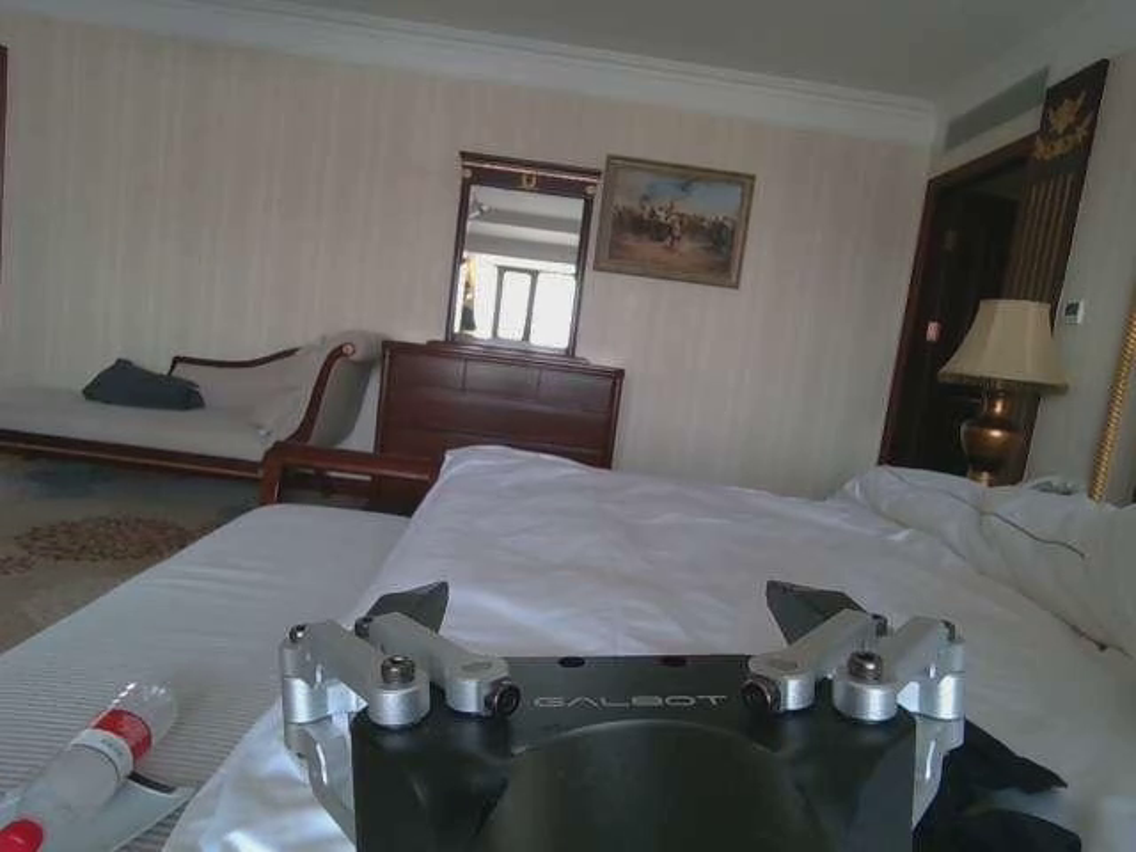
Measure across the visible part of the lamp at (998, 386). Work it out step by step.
Physical size ≈ 57.8 cm
Edge pixels: (962, 446), (1048, 305)
Apparent size = √((1048 - 962)² + (446 - 305)²) = 165 px
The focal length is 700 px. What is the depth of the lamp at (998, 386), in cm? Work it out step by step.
Distance = focal length × physical size / apparent size = 700 × 57.8 / 165 = 245.2 cm
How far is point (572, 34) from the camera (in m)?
3.43
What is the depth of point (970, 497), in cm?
153.6
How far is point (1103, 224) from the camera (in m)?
2.48
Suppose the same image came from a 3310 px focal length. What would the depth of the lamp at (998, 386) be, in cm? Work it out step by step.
Distance = focal length × physical size / apparent size = 3310 × 57.8 / 165 = 1159.5 cm
